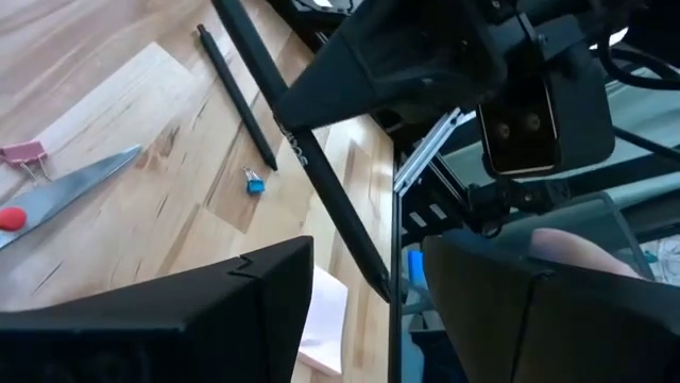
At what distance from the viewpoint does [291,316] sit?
0.083 metres

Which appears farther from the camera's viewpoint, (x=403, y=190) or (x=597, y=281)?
(x=403, y=190)

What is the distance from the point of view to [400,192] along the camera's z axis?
1.605ft

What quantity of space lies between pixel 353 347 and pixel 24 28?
0.311 metres

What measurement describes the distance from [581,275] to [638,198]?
231.6 cm

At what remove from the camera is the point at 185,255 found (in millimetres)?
214

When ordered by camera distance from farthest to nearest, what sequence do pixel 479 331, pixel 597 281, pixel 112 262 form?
pixel 112 262 > pixel 479 331 > pixel 597 281

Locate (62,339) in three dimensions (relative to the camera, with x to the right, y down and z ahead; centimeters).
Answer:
(-3.0, 1.5, 3.6)

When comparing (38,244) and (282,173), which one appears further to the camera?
(282,173)

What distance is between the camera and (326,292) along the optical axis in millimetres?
286

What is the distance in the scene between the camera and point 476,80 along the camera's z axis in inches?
5.21

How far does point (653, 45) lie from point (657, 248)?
6.569 feet

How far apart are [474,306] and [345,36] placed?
3.93 inches

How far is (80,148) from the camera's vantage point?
0.191m

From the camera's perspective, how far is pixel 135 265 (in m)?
0.189

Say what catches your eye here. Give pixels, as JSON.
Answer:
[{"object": "pen", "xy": [334, 196]}]

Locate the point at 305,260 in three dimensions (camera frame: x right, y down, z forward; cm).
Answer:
(-1.0, 1.8, 9.6)

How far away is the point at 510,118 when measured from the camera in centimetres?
15.4
